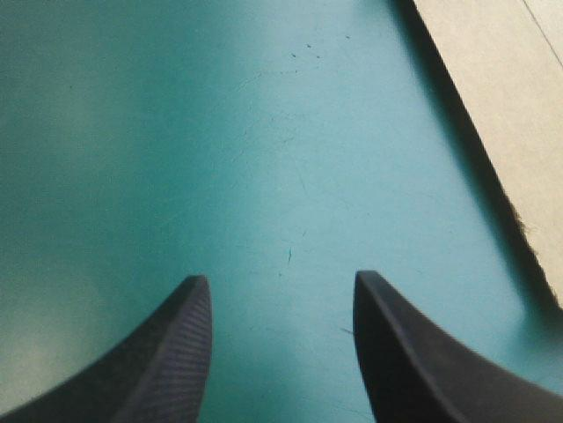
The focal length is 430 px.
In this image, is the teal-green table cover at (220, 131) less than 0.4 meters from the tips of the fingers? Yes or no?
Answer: Yes.
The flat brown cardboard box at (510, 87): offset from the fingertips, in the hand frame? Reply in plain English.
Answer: In the tool frame, the flat brown cardboard box at (510, 87) is offset from the fingertips by 0.158 meters right, 0.031 meters up and 0.201 meters forward.
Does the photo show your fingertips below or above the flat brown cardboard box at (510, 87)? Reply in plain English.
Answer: The fingertips appear below the flat brown cardboard box at (510, 87) in the photo.
